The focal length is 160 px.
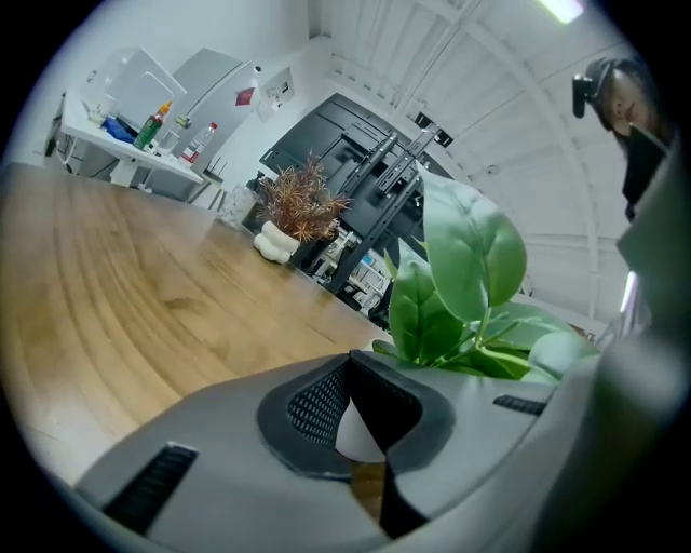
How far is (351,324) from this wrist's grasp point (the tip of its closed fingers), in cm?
31.3

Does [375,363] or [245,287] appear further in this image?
[245,287]

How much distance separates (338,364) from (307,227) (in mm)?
371

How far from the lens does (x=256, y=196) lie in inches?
14.96

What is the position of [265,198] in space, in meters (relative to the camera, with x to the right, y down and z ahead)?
(-0.215, -0.203, 0.378)

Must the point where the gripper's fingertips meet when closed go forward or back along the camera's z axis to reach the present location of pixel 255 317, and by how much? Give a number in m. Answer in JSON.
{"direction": "forward", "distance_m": 0.079}

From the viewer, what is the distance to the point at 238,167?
149.6cm

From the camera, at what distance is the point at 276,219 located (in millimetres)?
379

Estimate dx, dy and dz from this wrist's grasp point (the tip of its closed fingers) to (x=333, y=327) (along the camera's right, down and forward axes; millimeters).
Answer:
(-37, 53, 214)

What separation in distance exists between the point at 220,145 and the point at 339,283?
157.9cm

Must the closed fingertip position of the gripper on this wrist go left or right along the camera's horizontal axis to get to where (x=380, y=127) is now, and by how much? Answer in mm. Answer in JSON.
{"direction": "right", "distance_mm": 193}

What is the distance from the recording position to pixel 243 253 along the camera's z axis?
1.057 feet

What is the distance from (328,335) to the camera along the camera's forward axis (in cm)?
28.3

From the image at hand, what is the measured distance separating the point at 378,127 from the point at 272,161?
65.2 centimetres

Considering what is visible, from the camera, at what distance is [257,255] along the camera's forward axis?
0.372 m

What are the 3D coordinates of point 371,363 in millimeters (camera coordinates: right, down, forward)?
(14, 51, 88)

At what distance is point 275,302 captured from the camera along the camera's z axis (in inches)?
10.02

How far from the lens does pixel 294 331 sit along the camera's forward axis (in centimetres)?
22.4

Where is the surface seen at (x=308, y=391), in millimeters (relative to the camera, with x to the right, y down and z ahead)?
(-18, 53, 64)

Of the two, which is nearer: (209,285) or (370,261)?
(209,285)

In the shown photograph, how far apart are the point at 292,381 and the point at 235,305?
0.523 ft

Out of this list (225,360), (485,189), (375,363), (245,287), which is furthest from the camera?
(485,189)

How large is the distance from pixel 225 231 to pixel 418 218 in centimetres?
88.2

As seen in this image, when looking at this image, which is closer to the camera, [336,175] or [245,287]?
[245,287]

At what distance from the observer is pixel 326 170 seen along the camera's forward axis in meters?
0.777

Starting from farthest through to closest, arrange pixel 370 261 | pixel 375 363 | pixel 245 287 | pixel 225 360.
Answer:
pixel 370 261 > pixel 245 287 > pixel 225 360 > pixel 375 363

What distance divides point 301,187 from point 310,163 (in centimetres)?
7.8
